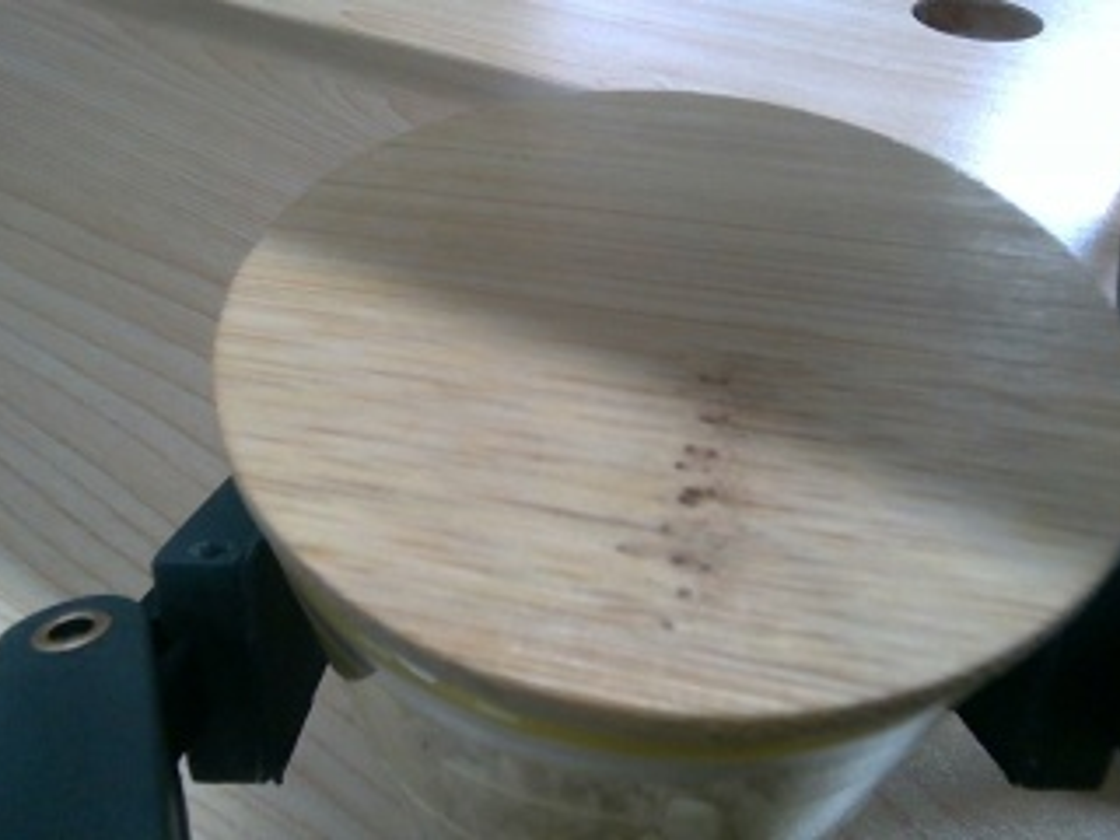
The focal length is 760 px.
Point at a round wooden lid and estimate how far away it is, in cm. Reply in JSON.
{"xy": [680, 400], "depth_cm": 4.4}
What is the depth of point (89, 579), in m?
0.136
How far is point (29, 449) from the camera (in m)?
0.158
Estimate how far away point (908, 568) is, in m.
0.037
